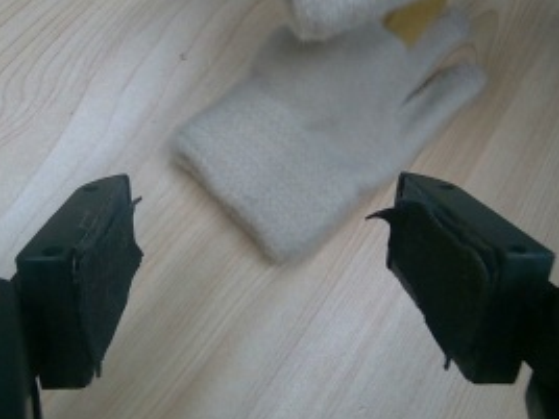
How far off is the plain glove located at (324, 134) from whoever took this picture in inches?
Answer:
8.8 inches
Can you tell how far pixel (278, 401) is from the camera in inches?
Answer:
6.9 inches
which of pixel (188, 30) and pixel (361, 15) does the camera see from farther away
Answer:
pixel (188, 30)
